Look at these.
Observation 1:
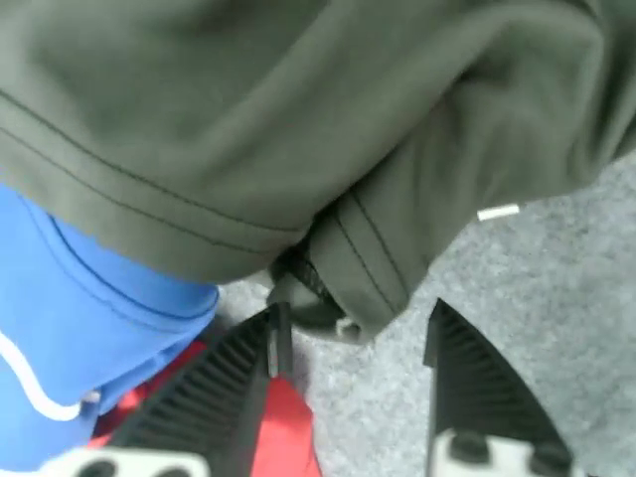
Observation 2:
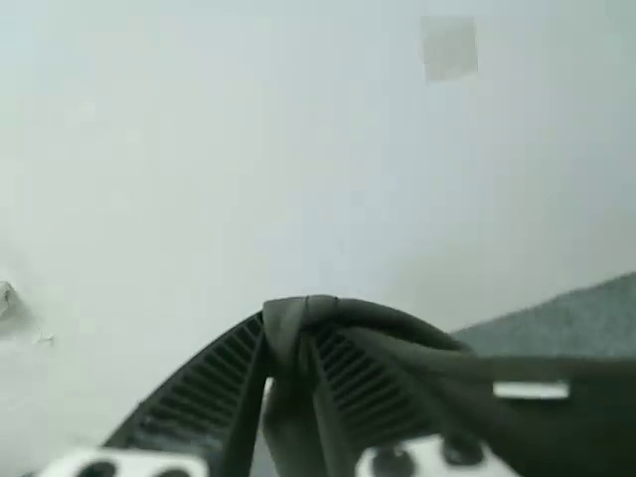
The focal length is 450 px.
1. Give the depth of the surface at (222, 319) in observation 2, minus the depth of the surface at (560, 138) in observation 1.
44.3 cm
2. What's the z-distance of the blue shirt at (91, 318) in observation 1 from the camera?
roughly 10.6 cm
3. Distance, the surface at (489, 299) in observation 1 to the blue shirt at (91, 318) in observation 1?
roughly 13.2 cm
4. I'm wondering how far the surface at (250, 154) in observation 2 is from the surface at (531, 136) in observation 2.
roughly 33.1 cm
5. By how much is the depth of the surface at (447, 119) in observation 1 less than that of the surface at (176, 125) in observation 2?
35.1 cm
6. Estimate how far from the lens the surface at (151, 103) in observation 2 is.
roughly 46.4 cm
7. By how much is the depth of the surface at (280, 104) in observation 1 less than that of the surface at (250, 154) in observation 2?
39.4 cm
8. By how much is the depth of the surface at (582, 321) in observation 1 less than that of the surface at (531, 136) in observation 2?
36.5 cm
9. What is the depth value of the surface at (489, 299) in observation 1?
roughly 16.7 cm
